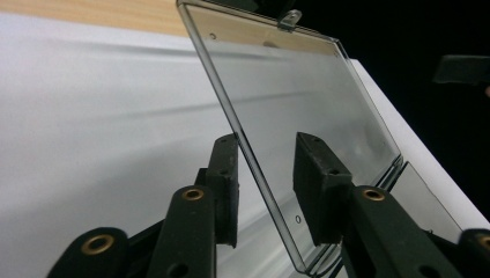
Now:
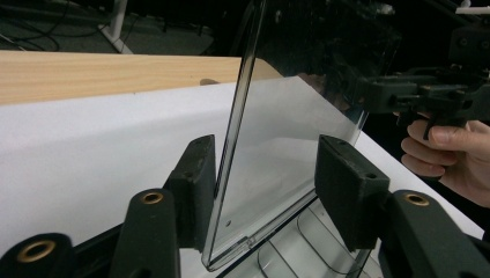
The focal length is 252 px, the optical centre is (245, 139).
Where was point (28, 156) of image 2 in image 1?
[98, 87]
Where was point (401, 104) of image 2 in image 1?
moved
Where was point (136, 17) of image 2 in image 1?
out of view
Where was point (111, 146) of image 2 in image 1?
[181, 95]
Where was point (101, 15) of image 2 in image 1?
out of view
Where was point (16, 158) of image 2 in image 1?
[86, 86]
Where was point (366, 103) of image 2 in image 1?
moved
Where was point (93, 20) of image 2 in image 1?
out of view
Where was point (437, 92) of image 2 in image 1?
out of view
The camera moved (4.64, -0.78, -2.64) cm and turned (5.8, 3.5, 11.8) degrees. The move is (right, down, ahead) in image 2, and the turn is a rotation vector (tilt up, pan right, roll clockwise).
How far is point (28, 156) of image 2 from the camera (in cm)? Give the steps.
Match in image 1: (98, 87)
Lens distortion: small
Without the rotation = (98, 87) rotated by (-5.8, -3.5, -11.8) degrees = (73, 145)
Shift in x = 73 - 28 = 45 px
Pixels from centre = 73 - 245 = -172 px
Depth = (focal length * move right - pixels from centre * move ahead) / shift = (252 * 4.64 - (-172) * (-2.64)) / 45 = (1169.28 - 454.08) / 45 = 715.2 / 45 = 15.9 cm
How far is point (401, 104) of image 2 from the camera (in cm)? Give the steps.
Match in image 1: it moved, so can't triangulate
Estimated depth ~ 20.0 cm
